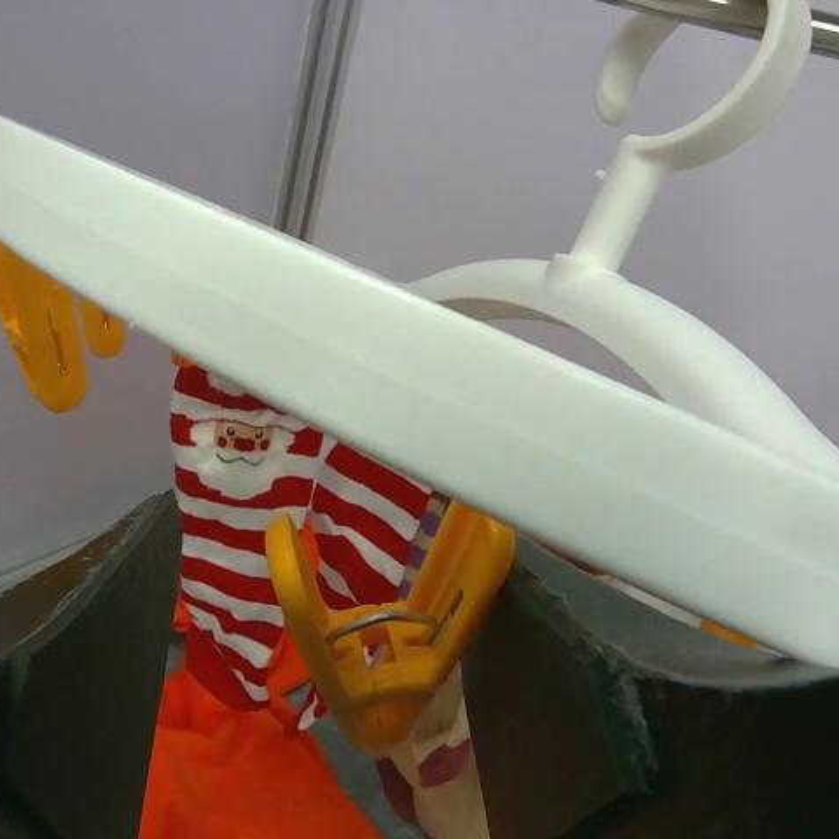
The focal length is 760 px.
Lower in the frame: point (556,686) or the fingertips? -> point (556,686)
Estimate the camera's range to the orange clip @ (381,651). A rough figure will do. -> 12cm
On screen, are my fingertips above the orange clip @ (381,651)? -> yes
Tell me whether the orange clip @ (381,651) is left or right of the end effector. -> right
